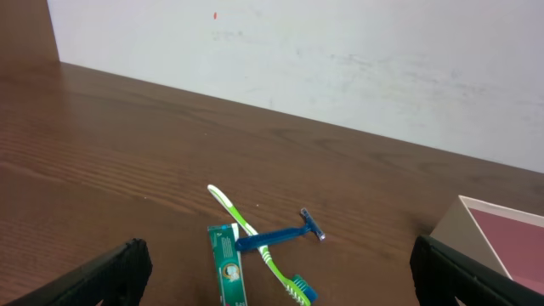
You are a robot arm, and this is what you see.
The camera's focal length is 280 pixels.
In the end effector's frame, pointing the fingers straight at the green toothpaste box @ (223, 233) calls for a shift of 53mm left and 133mm down.
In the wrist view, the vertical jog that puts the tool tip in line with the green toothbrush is 153mm down.
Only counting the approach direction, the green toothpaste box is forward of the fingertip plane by 155mm.
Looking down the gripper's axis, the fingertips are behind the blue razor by 145mm.
